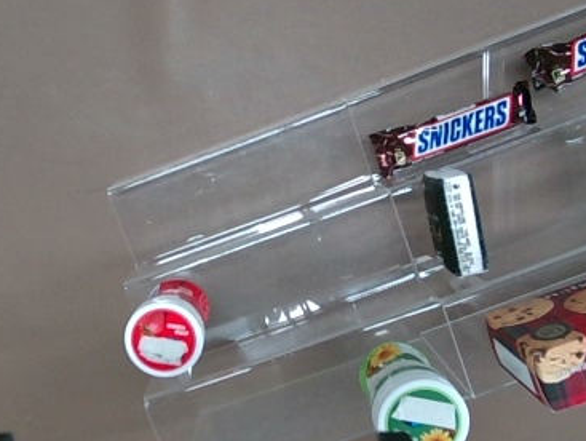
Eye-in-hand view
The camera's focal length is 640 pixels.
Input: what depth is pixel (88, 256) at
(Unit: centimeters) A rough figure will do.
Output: 58 centimeters
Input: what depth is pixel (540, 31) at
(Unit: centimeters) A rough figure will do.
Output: 57 centimeters
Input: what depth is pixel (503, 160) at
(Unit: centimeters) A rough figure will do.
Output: 58 centimeters
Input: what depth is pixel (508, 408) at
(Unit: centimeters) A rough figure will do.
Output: 61 centimeters
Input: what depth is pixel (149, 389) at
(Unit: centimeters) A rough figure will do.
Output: 59 centimeters
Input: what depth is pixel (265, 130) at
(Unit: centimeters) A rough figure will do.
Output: 57 centimeters
